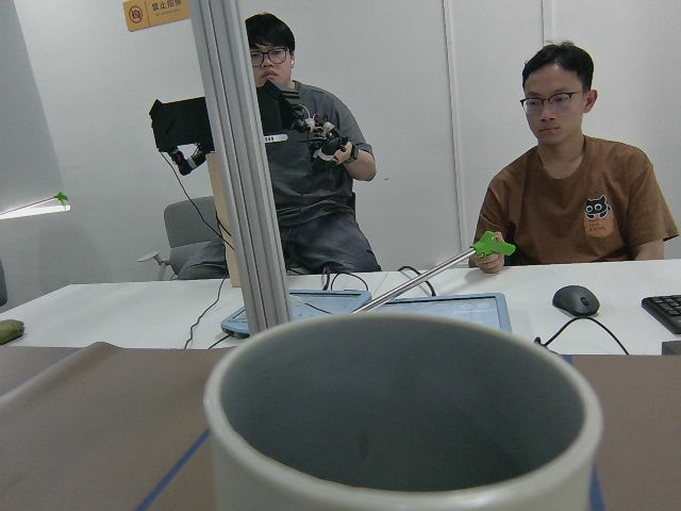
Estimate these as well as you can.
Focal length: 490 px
Estimate the distance that separates the spot at (463,180) and the spot at (418,226).
(A) 0.3 m (B) 0.7 m
(A)
Estimate the distance that separates the spot at (327,258) and the spot at (537,196).
(A) 0.4 m (B) 0.3 m (C) 0.7 m (D) 0.2 m
(C)
Estimate the distance that separates the spot at (569,165) and the spot at (631,439).
(A) 2.2 m (B) 1.1 m
(B)
Where along the depth axis is the spot at (577,241), counting from the camera?
(A) 1.4 m (B) 2.2 m (C) 5.5 m (D) 3.5 m
(A)
Tell me which of the spot at (463,180) and the spot at (631,439) is more distant from the lens.
(A) the spot at (631,439) (B) the spot at (463,180)
(B)
I'd like the distance from the camera to the spot at (569,165).
(A) 2.5 m (B) 1.4 m
(B)
